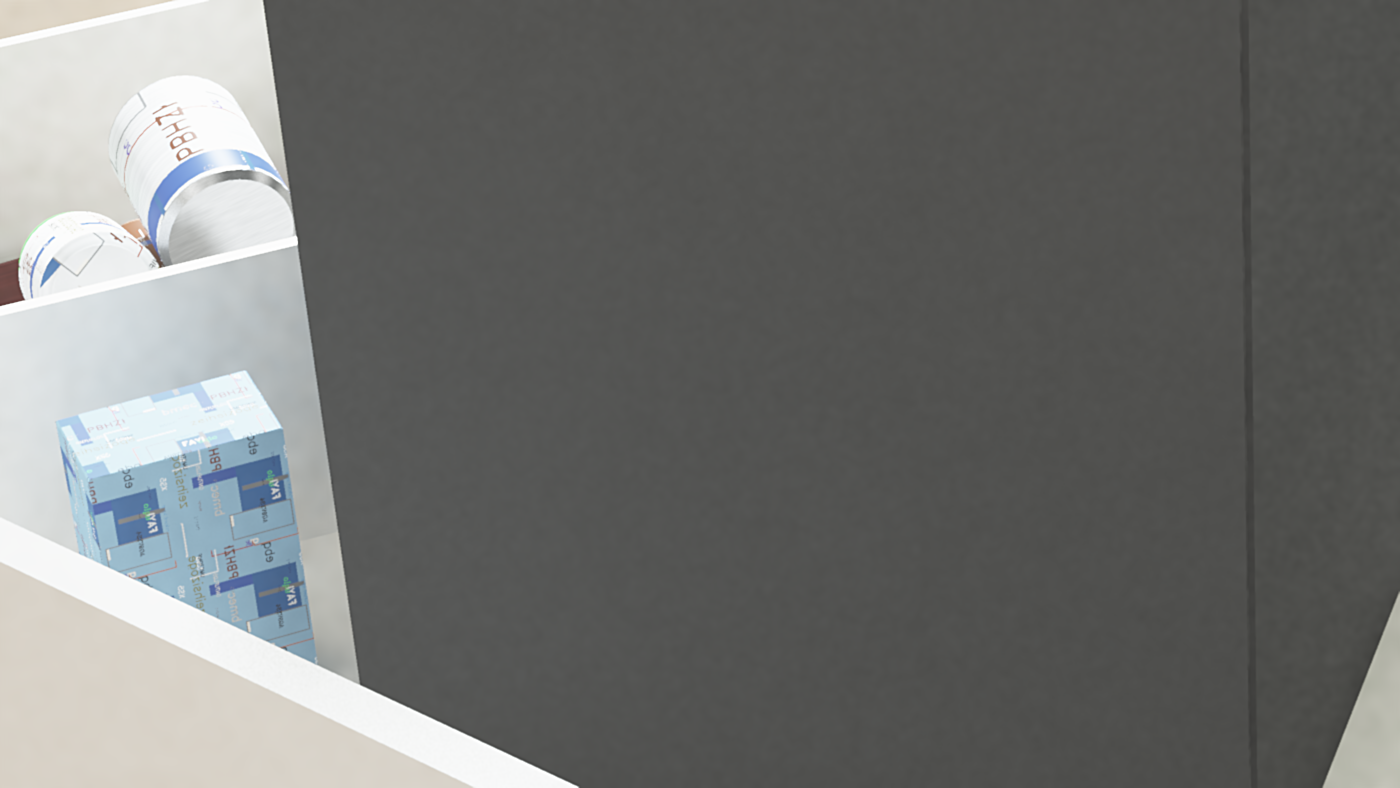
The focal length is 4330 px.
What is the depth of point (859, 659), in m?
1.876
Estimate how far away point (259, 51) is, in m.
2.415
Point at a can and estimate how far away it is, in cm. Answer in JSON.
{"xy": [197, 172], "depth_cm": 219.9}
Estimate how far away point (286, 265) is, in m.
2.147
